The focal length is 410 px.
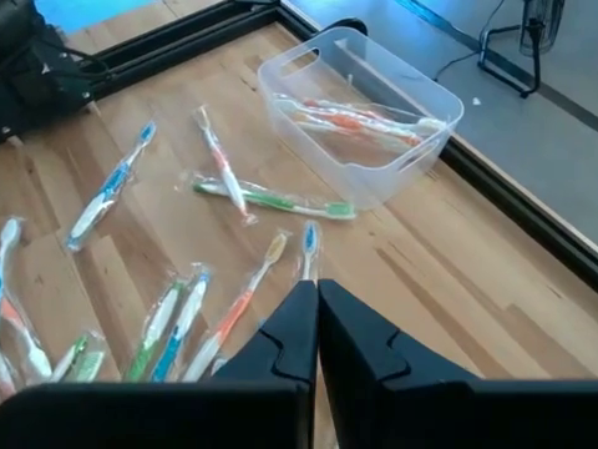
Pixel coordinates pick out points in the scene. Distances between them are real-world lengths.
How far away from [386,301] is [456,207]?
0.14m

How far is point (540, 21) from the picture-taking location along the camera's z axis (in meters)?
1.48

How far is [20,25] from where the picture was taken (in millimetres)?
438

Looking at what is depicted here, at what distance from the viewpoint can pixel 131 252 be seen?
1.351 feet

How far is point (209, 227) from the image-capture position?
426mm

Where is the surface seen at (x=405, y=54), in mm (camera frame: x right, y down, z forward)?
(502, -804, 1921)

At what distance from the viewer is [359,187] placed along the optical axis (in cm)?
39.9

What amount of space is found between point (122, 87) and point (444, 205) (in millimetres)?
451

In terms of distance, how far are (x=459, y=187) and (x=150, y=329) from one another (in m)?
0.35

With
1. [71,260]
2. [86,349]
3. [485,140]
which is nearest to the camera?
[86,349]

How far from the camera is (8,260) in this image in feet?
1.33

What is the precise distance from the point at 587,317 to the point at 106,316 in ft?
1.44

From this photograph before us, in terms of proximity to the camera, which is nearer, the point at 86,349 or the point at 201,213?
the point at 86,349

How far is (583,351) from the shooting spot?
0.35 m

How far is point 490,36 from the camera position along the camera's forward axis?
195.9 cm

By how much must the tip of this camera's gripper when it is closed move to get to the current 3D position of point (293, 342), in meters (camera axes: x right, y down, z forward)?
(-0.007, 0.002, -0.040)

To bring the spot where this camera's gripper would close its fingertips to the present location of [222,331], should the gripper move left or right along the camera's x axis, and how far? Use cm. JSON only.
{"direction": "left", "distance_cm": 7.6}

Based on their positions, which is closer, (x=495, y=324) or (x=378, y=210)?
(x=495, y=324)

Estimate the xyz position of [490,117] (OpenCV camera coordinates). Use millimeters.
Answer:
(786, -439, 1685)

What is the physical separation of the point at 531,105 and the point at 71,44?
174.4cm

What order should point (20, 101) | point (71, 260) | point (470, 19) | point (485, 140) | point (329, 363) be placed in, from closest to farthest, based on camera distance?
point (329, 363), point (71, 260), point (20, 101), point (485, 140), point (470, 19)

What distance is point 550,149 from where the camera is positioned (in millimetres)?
1590

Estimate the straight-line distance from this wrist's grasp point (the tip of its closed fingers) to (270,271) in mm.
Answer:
291

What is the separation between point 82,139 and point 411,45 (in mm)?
1833

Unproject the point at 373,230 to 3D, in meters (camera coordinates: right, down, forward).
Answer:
(0.076, 0.006, 0.420)

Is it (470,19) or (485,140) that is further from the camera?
(470,19)

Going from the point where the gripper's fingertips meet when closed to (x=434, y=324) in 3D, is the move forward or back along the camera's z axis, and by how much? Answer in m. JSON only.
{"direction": "forward", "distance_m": 0.254}
